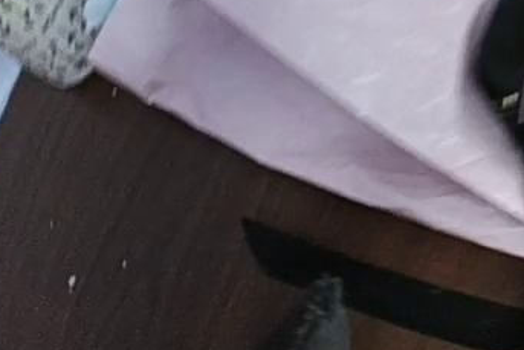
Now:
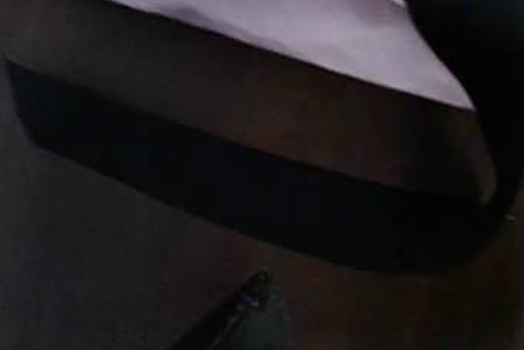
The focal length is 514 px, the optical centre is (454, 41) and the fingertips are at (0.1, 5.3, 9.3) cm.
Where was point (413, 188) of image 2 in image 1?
[523, 307]
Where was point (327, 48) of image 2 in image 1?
[480, 234]
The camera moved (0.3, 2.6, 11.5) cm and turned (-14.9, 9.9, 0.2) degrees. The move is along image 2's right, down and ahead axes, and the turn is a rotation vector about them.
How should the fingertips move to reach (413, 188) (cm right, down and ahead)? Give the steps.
Match in image 1: (523, 307)
Lens distortion: too large to triangulate
Estimated depth ≈ 13.6 cm
Right of the camera = (x - centre x) · depth / focal length = (413 - 454) · 13.6 / 514 = -1.1 cm
Down from the camera = (y - centre y) · depth / focal length = (188 - 41) · 13.6 / 514 = 3.9 cm
From the fingertips = (right, down, depth) - fingertips = (-1.1, 3.9, 13.6) - (0.1, 5.3, 9.3) = (-1.2, -1.4, 4.3) cm
Between the fingers? no
